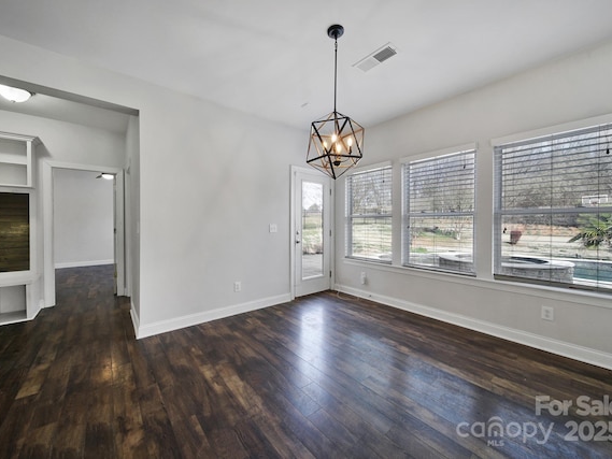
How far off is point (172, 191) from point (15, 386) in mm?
2108

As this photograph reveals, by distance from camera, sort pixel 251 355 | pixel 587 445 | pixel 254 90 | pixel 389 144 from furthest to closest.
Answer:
pixel 389 144 > pixel 254 90 > pixel 251 355 > pixel 587 445

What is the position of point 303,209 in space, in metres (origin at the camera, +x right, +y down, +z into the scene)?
(-0.04, -0.35, 4.42)

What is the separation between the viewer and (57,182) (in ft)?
22.7

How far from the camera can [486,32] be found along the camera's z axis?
2182 mm

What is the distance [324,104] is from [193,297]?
3.04 meters

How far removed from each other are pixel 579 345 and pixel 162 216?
4444mm

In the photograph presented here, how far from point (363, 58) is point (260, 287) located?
10.2 feet

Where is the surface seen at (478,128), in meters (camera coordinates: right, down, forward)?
(2.02, -1.19, 3.09)

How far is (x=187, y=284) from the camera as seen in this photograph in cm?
321

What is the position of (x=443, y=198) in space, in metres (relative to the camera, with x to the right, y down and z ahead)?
(1.79, -0.41, 3.42)

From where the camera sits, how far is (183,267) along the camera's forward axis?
3.18 meters

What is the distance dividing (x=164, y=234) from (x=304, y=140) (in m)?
2.67

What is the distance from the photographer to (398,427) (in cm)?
164

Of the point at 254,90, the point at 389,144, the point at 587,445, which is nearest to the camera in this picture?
the point at 587,445

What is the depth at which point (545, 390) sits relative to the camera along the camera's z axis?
79.4 inches

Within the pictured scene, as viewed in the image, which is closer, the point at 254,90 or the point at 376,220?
the point at 254,90

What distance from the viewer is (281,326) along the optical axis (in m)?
3.20

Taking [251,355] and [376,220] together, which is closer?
[251,355]

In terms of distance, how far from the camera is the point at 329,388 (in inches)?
79.3

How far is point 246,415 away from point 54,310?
3795 mm

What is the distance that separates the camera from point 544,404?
187 cm

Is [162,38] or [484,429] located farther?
[162,38]
